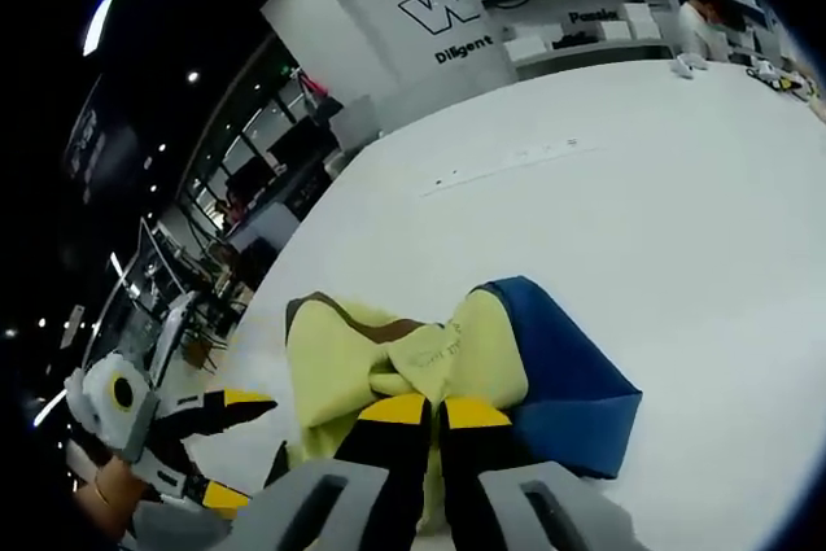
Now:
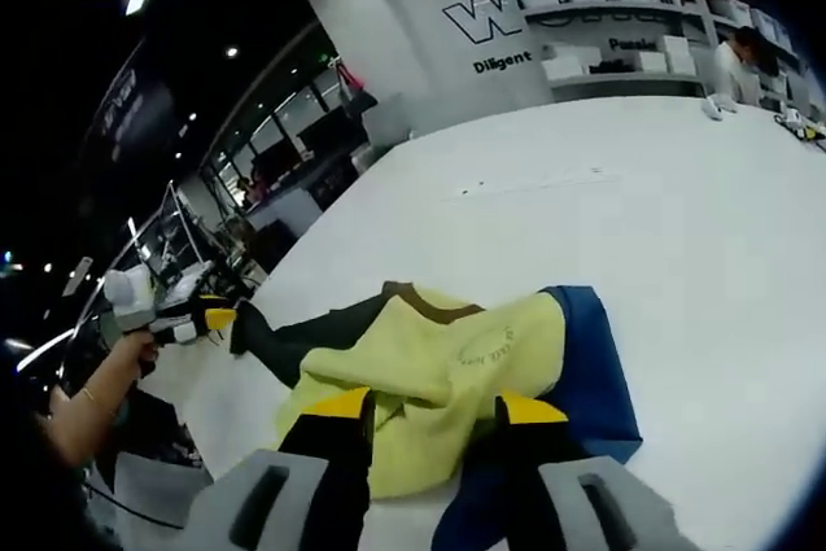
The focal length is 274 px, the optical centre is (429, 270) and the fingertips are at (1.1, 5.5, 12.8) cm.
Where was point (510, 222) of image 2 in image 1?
[488, 208]
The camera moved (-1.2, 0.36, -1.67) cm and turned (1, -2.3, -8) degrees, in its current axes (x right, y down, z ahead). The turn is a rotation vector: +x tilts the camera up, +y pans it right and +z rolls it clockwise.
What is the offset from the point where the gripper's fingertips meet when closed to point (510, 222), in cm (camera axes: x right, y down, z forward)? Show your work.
In image 1: (488, 208)
Lens distortion: small
Without the rotation = (488, 208) rotated by (-1, 2.3, 8) degrees = (507, 222)
Shift in x = 507 - 510 = -3 px, too small to triangulate
Depth by eye: about 34.8 cm
Right of the camera: about 10.7 cm
Down from the camera: about -6.4 cm
Offset = (right, down, depth) - fingertips = (10.7, -6.4, 34.8) - (1.1, 5.5, 12.8) = (9.6, -11.9, 22.0) cm
Would closing now pinch that exact spot? no
